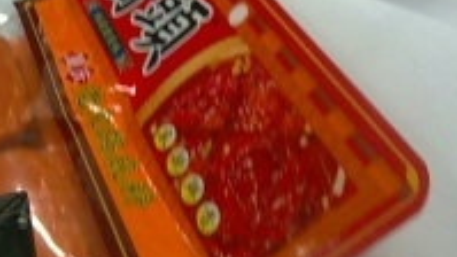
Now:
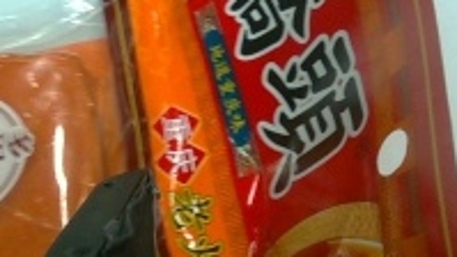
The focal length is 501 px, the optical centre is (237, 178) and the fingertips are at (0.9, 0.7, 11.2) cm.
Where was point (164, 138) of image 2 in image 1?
[67, 65]
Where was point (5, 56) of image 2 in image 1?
out of view
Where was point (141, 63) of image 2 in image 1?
[47, 35]
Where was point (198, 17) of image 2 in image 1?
[85, 2]
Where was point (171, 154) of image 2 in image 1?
[73, 73]
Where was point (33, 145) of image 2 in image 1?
out of view
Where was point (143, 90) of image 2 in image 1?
[50, 47]
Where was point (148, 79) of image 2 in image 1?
[53, 41]
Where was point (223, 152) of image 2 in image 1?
[108, 64]
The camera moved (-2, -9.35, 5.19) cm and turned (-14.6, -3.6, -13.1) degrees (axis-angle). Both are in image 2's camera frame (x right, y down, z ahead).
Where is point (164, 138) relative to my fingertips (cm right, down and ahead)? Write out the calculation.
In image 1: (67, 65)
Lens distortion: small
Corrected for the turn = (67, 65) rotated by (14.6, 3.6, 13.1) degrees = (133, -113)
Parallax in y = -113 - 138 = -251 px
Pixels from centre = -113 - 178 = -291 px
Depth = (focal length · move down - pixels from centre · move ahead) / parallax = (501 · (-9.35) - (-291) · 5.19) / (-251) = (-4684.35 - (-1510.29)) / (-251) = -3174.06 / (-251) = 12.6 cm
Right of the camera = (x - centre x) · depth / focal length = (164 - 237) · 12.6 / 501 = -1.8 cm
Down from the camera = (y - centre y) · depth / focal length = (138 - 178) · 12.6 / 501 = -1.0 cm
Offset = (right, down, depth) - fingertips = (-1.8, -1.0, 12.6) - (0.9, 0.7, 11.2) = (-2.7, -1.7, 1.4) cm
Between the fingers? no
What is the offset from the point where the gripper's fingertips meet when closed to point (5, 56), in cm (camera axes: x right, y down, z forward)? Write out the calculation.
In image 1: out of view, so can't triangulate
Estimated depth ≈ 13.1 cm
Right of the camera = (x - centre x) · depth / focal length = (5 - 237) · 13.1 / 501 = -6.1 cm
Down from the camera = (y - centre y) · depth / focal length = (56 - 178) · 13.1 / 501 = -3.2 cm
Offset = (right, down, depth) - fingertips = (-6.1, -3.2, 13.1) - (0.9, 0.7, 11.2) = (-7.0, -3.9, 1.9) cm
Between the fingers? no
